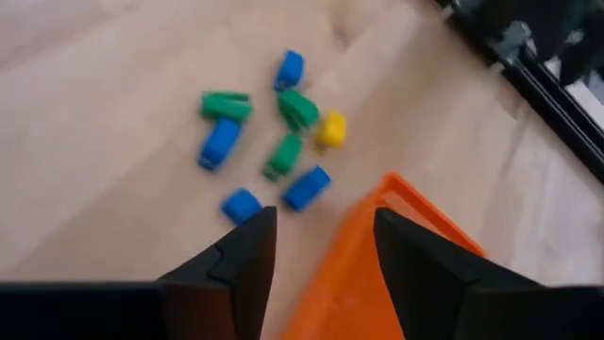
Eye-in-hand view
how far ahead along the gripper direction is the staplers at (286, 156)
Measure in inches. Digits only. 4.9
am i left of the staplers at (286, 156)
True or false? false
